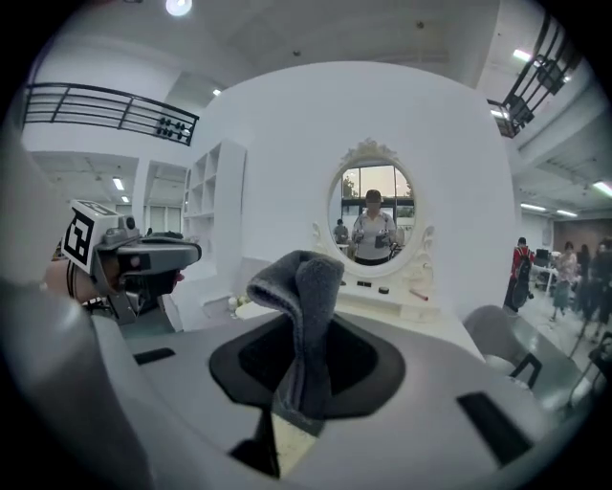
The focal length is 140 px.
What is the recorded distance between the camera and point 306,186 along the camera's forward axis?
85.5cm

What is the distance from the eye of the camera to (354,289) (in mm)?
669

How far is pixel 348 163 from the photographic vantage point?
70.6 cm

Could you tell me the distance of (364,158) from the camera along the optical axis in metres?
0.669

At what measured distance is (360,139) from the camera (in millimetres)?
666

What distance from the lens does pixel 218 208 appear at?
3.407 feet

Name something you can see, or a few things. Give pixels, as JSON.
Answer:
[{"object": "oval mirror", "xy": [374, 225]}]

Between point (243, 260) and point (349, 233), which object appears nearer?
point (349, 233)

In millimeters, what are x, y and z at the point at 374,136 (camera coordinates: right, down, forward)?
(342, -555, 626)

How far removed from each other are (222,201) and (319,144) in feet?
2.855

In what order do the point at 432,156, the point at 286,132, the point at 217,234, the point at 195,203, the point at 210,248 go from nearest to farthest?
the point at 432,156 → the point at 286,132 → the point at 217,234 → the point at 195,203 → the point at 210,248

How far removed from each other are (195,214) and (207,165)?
0.532 m

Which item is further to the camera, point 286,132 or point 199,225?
point 199,225

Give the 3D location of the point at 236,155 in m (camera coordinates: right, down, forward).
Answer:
(-0.660, -0.776, 1.110)

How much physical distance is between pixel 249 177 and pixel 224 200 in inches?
11.69

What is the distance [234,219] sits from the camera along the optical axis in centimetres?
116.5

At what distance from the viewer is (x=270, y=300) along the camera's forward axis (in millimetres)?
89

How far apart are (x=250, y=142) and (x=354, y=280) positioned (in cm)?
147.1
